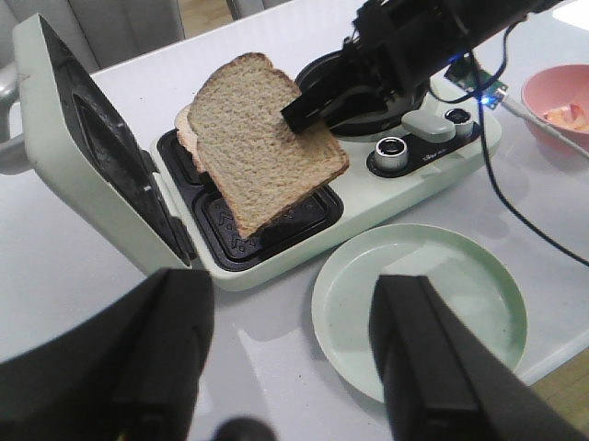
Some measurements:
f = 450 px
the plate at column 470, row 295 depth from viewpoint (m): 0.417
depth at point column 225, row 79 (m): 0.397
Distance (point column 225, row 79, the plate at column 470, row 295) (m): 0.296
point column 141, row 374 depth (m): 0.078
measured depth of point column 522, row 28 (m): 0.719
